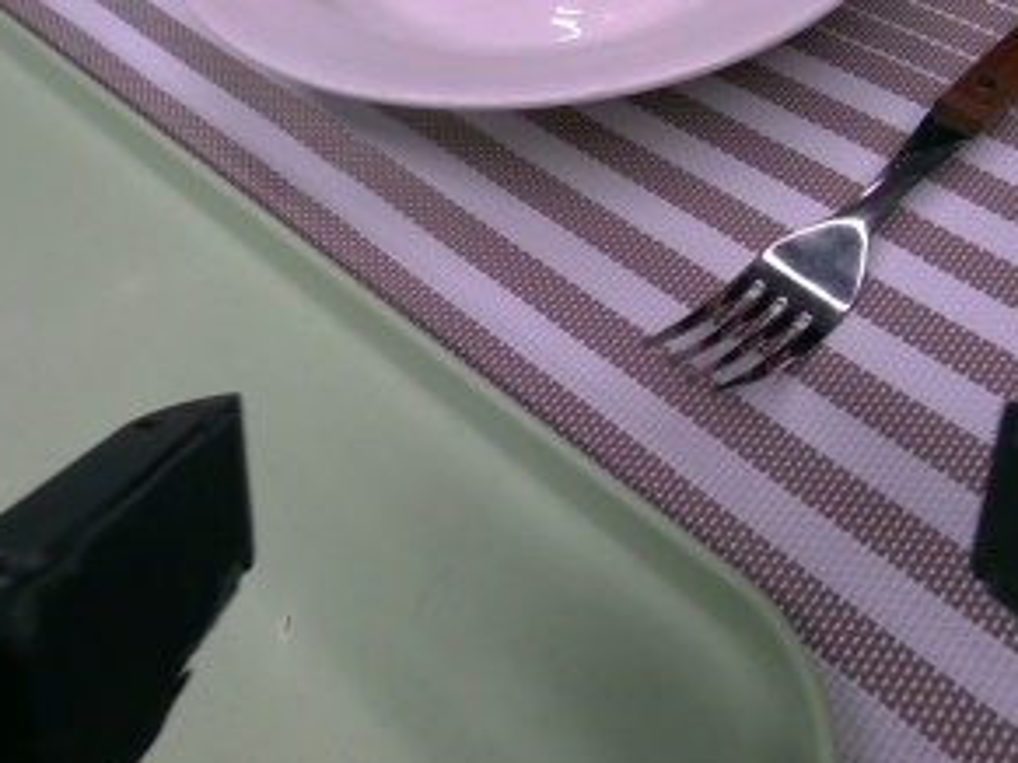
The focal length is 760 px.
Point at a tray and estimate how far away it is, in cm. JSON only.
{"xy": [488, 631], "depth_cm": 14.3}
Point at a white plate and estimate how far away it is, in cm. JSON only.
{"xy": [397, 22], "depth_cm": 22.1}
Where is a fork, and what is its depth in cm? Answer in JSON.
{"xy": [774, 313], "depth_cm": 17.3}
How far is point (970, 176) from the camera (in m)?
0.188
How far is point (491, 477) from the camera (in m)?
0.157
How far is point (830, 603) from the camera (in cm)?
14.2
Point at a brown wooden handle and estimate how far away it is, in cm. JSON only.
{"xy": [1005, 75], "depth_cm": 18.8}
